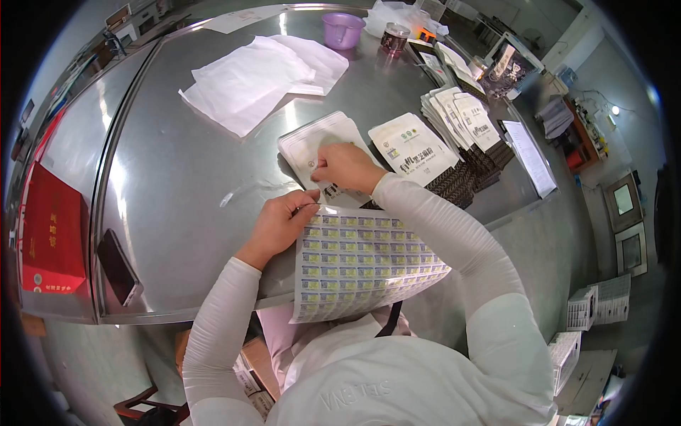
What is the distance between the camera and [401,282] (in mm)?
348

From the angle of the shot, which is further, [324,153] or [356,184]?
[324,153]

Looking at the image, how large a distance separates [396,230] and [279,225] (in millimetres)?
188

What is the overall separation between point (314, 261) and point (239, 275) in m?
0.114

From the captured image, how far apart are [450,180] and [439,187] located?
0.135ft

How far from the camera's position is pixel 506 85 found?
0.577 m

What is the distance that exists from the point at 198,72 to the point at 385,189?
644mm

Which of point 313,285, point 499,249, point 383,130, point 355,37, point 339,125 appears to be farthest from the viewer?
point 355,37

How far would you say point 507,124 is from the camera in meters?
0.557

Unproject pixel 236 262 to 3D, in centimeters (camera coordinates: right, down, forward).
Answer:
(-13.5, 5.7, 26.0)

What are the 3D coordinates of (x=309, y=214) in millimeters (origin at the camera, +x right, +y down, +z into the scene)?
(-45, -7, 322)

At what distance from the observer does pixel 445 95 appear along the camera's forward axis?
0.448 metres

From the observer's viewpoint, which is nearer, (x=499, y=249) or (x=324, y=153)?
(x=499, y=249)

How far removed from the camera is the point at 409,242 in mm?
357

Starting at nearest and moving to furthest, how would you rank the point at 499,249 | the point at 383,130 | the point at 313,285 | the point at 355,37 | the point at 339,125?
the point at 499,249 → the point at 313,285 → the point at 339,125 → the point at 383,130 → the point at 355,37

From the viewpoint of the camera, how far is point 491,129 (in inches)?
19.37

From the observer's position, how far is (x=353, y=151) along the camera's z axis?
12.87 inches

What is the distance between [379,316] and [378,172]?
31.9cm

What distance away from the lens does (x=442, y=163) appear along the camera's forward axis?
0.435 meters

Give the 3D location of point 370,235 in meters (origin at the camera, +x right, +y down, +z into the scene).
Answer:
(0.049, 0.027, 0.348)

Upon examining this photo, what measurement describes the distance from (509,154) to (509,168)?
2.936ft

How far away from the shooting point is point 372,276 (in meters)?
0.330

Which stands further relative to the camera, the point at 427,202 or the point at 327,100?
the point at 327,100
